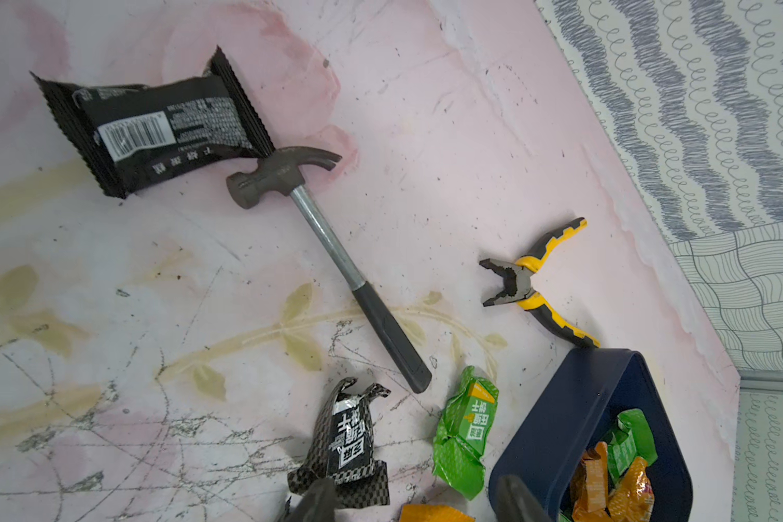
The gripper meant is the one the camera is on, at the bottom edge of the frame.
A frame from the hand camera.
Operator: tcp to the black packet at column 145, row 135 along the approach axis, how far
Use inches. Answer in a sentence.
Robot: Only counting the approach direction, the black packet at column 145, row 135 is forward of the fingertip plane by 4.2 inches.
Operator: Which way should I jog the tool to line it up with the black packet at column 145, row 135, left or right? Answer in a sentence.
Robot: Relative to the end effector, the black packet at column 145, row 135 falls on the left.
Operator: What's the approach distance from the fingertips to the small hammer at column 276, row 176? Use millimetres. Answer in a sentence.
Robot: The approach depth from the fingertips to the small hammer at column 276, row 176 is about 138 millimetres.
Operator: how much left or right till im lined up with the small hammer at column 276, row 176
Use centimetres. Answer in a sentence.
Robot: For the fingers to line up with the small hammer at column 276, row 176, the hand should shift 7.7 centimetres to the left.
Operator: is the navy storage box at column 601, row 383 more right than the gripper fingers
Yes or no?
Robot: Yes.
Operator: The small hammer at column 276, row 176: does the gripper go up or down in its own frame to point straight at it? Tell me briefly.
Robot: It's up.
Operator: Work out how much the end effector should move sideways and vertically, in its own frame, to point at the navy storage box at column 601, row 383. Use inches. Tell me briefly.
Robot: You'd move 6.2 inches to the right and 4.1 inches down.
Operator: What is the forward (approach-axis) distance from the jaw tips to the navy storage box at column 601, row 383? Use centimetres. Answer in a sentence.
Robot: Counting only the direction the gripper points, the navy storage box at column 601, row 383 is ahead of the jaw tips by 17.2 centimetres.
